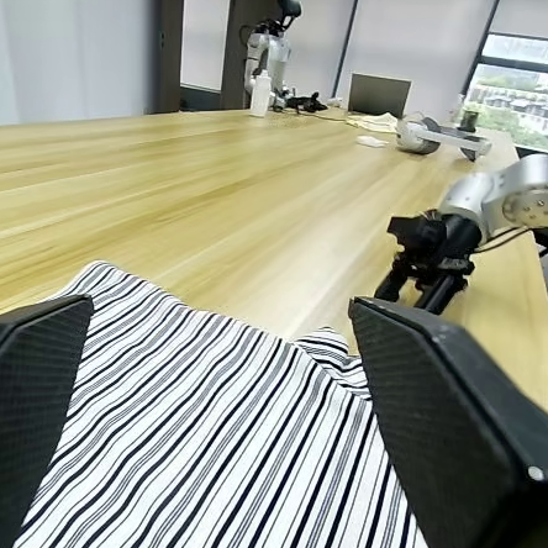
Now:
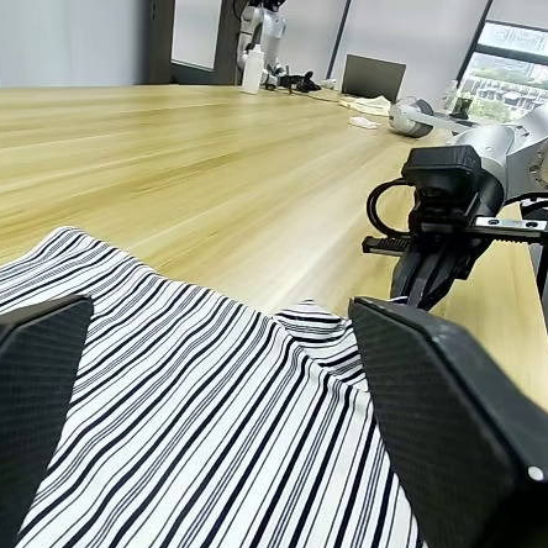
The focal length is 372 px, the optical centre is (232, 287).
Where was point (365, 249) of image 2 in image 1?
moved
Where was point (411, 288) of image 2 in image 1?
hidden
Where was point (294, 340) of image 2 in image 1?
[317, 364]
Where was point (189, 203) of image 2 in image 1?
[207, 231]
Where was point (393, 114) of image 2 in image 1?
[399, 131]
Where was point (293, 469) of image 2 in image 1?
[319, 492]
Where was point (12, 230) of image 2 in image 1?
[47, 265]
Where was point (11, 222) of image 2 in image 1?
[46, 258]
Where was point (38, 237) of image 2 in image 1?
[71, 272]
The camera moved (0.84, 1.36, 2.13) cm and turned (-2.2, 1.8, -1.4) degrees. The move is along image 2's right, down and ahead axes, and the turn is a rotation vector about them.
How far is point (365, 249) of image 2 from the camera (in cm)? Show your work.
In image 1: it moved, so can't triangulate
Estimated depth ~ 33.9 cm
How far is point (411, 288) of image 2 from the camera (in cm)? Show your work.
In image 1: hidden, so can't triangulate
Estimated depth ~ 27.8 cm
